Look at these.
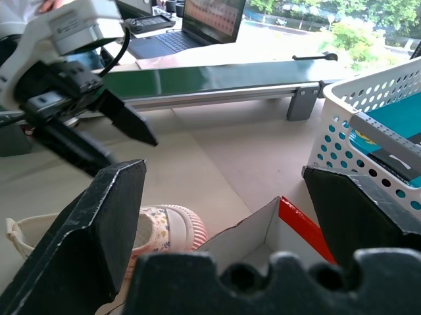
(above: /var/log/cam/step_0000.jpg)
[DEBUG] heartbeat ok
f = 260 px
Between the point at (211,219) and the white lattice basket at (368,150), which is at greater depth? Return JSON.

{"value": "point at (211,219)"}

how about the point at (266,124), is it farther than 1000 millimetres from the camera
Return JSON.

{"value": false}

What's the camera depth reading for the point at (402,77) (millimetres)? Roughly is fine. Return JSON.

{"value_mm": 352}

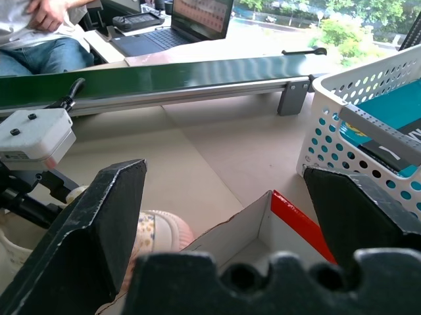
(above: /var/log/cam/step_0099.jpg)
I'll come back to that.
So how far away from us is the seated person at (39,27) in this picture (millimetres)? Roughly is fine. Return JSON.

{"value_mm": 839}

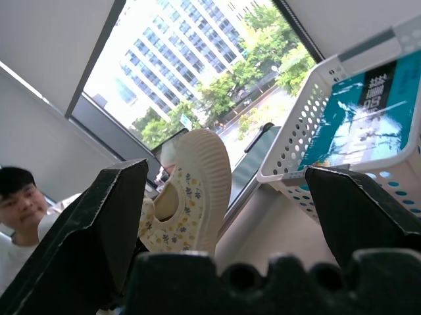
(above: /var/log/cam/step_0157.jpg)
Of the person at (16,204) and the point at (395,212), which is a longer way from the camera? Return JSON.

{"value": "person at (16,204)"}

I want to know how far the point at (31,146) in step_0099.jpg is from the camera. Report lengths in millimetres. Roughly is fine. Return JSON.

{"value_mm": 159}

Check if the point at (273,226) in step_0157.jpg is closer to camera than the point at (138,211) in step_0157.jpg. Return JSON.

{"value": false}

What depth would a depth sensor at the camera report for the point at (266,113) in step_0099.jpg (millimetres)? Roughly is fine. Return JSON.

{"value_mm": 468}

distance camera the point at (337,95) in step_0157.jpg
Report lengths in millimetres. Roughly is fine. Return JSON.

{"value_mm": 406}

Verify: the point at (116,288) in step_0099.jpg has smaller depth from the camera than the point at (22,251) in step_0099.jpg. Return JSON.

{"value": true}

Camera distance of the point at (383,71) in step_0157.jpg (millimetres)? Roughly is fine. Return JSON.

{"value_mm": 351}

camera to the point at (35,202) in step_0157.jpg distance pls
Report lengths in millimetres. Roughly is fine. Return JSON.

{"value_mm": 908}

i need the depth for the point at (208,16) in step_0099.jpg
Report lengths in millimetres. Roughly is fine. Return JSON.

{"value_mm": 744}

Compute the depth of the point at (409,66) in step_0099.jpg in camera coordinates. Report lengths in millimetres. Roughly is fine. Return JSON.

{"value_mm": 371}

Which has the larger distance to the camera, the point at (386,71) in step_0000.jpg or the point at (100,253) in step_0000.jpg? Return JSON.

{"value": "point at (386,71) in step_0000.jpg"}

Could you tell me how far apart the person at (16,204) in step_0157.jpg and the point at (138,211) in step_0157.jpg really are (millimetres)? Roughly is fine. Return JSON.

{"value_mm": 1030}

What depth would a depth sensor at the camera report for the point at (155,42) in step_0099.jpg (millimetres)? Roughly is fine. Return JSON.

{"value_mm": 803}

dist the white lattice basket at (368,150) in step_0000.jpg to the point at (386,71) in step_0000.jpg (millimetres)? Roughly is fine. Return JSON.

{"value_mm": 133}

